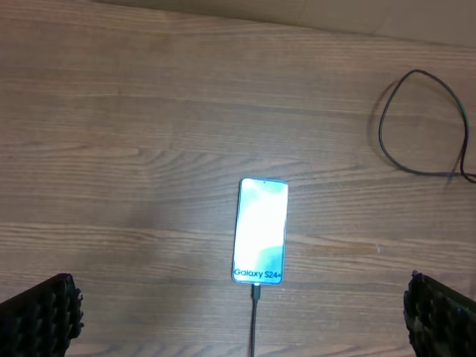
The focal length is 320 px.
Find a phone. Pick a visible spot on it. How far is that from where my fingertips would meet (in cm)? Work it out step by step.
Where the fingertips would meet: at (230, 293), depth ≈ 9.5 cm
Phone: at (263, 201), depth ≈ 50.3 cm
Ahead = object depth − fingertip depth = 50.3 − 9.5 = 40.8 cm
Right of the fingertips ≈ 4.6 cm
Down from the fingertips ≈ 0.2 cm
Straight-line distance = √(ahead² + right² + down²) = √(40.8² + 4.6² + 0.2²) = 41.1 cm
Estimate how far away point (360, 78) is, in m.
0.579
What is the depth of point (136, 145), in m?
0.503
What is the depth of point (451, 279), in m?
0.525
